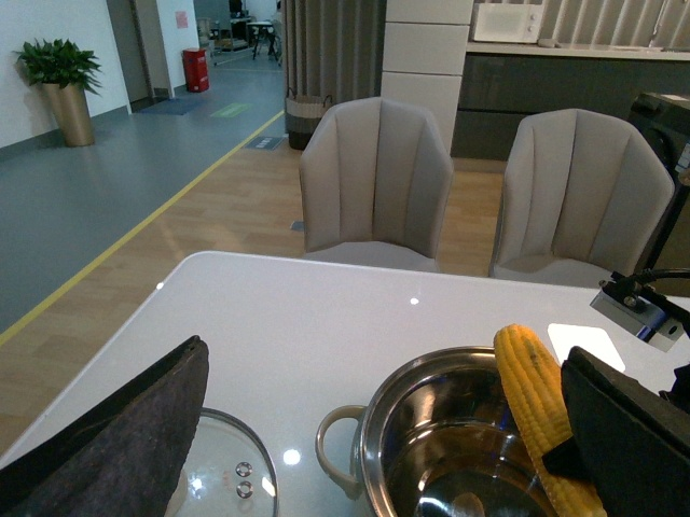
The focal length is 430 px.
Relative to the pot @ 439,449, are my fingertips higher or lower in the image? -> higher
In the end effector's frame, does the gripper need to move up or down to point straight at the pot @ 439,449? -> down
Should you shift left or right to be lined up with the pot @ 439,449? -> right
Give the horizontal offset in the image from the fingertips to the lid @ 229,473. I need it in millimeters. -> left 132 millimeters
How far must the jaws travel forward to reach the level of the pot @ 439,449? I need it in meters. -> 0.191 meters
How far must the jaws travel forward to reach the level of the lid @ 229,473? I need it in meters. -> 0.209 meters
